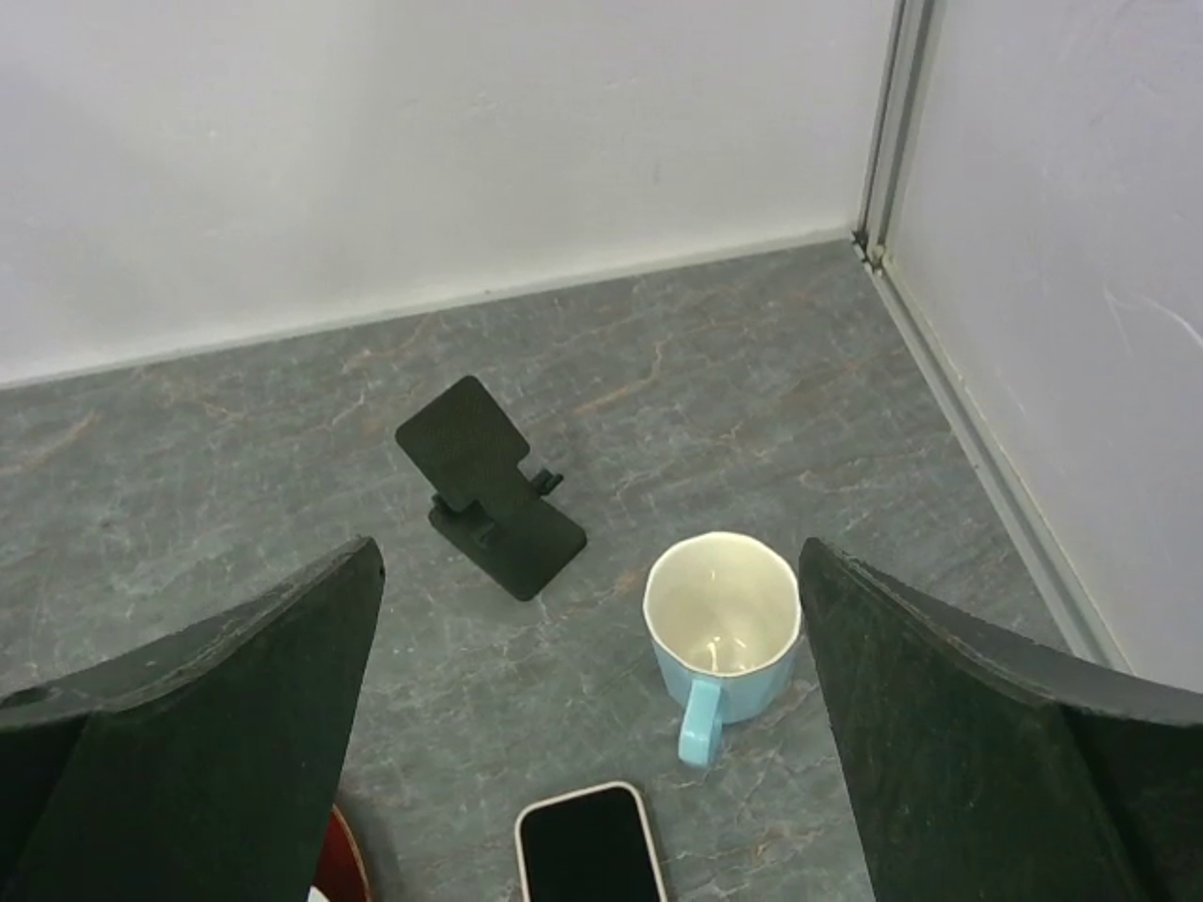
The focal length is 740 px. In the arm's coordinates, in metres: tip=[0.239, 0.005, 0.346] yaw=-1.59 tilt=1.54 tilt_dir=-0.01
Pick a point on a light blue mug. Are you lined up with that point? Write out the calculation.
Light blue mug: at (720, 600)
Going straight down, the gripper lands at: (681, 862)
Gap right in the picture ≈ 0.036 m
Gap up in the picture ≈ 0.120 m
Picture right, in the arm's axes = (cos(yaw), sin(yaw)) = (cos(-1.59), sin(-1.59)) = (-0.019, -1.000)
Picture up, in the arm's axes = (-sin(yaw), cos(yaw)) = (1.000, -0.019)
Move = gap right × picture right + gap up × picture up = 0.036 × (-0.019, -1.000) + 0.120 × (1.000, -0.019) = (0.119, -0.038) m
Goal = tip + move = (0.239, 0.005) + (0.119, -0.038) = (0.358, -0.033) m
Distance to move = √(0.119² + (-0.038)²) = 0.125 m
Lined up (within 0.02 m)? 0.125 ≥ 0.02, so no
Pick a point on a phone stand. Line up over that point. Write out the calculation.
Phone stand: at (461, 440)
Going straight down, the gripper lands at: (681, 862)
Gap right in the picture ≈ -0.120 m
Gap up in the picture ≈ 0.232 m
Picture right, in the arm's axes = (cos(yaw), sin(yaw)) = (cos(-1.59), sin(-1.59)) = (-0.019, -1.000)
Picture up, in the arm's axes = (-sin(yaw), cos(yaw)) = (1.000, -0.019)
Move = gap right × picture right + gap up × picture up = -0.120 × (-0.019, -1.000) + 0.232 × (1.000, -0.019) = (0.234, 0.116) m
Goal = tip + move = (0.239, 0.005) + (0.234, 0.116) = (0.473, 0.121) m
Distance to move = √(0.234² + 0.116²) = 0.261 m
Lined up already (within 0.02 m)? 0.261 ≥ 0.02, so no
